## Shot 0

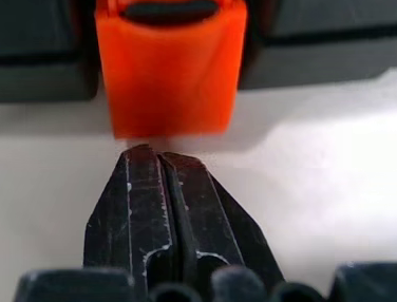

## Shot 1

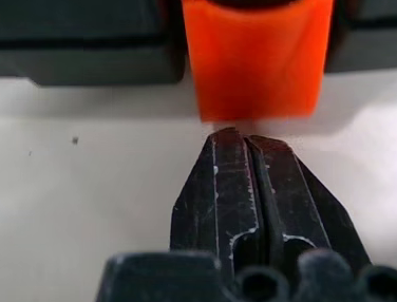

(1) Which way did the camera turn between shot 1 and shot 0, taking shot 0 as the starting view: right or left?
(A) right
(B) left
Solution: (B)
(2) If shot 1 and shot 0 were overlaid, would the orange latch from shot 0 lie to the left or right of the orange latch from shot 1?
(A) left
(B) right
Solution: (A)
